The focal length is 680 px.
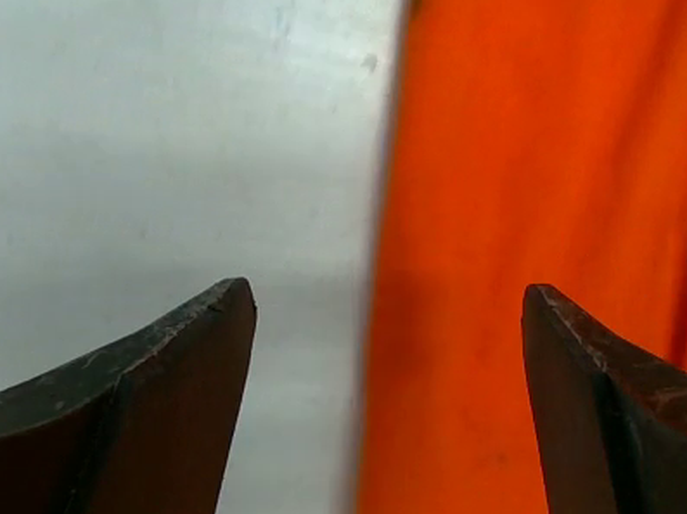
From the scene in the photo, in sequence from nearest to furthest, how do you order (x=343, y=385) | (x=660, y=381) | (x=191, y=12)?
(x=660, y=381) < (x=191, y=12) < (x=343, y=385)

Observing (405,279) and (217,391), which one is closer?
(217,391)

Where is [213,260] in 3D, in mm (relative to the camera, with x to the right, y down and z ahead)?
(-36, 1, 193)

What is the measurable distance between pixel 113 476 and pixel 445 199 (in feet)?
0.426

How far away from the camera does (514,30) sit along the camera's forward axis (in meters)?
0.189

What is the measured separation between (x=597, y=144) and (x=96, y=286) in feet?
0.490

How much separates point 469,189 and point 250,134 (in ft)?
0.211

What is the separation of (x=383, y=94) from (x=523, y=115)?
42 mm

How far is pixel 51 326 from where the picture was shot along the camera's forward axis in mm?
192

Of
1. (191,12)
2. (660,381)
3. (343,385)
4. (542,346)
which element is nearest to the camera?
(660,381)

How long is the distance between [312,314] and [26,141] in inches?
3.47

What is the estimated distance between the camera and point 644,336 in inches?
8.29

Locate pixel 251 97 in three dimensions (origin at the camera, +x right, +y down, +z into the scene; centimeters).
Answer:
(-2.5, -4.3, 18.6)

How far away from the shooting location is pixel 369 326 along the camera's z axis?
202 millimetres

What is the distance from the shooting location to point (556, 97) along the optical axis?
19.4 cm

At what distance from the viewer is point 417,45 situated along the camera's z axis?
187 millimetres

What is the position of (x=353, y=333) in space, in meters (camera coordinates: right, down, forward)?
(0.003, 0.022, 0.202)

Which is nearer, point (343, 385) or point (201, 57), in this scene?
point (201, 57)

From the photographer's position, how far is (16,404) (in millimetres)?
86

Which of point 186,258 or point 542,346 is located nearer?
point 542,346

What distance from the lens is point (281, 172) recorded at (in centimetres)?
19.1

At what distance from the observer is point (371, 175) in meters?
0.194
